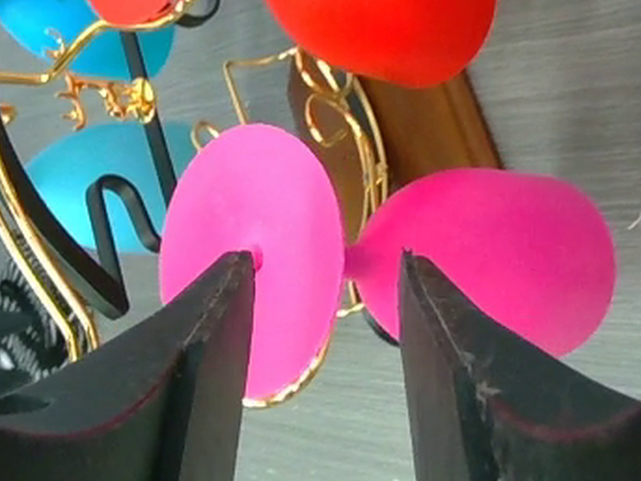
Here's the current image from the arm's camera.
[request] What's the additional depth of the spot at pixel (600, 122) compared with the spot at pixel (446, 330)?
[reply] about 12.1 in
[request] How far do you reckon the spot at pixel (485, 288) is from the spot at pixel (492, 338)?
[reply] about 6.4 in
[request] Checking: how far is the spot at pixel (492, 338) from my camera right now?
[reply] about 3.8 in
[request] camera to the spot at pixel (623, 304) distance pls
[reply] about 16.1 in
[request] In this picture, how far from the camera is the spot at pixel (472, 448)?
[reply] about 2.7 in
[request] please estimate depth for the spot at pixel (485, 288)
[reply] about 10.1 in
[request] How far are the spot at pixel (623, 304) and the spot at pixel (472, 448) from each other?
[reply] about 14.7 in
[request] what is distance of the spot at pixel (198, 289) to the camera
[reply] about 4.7 in
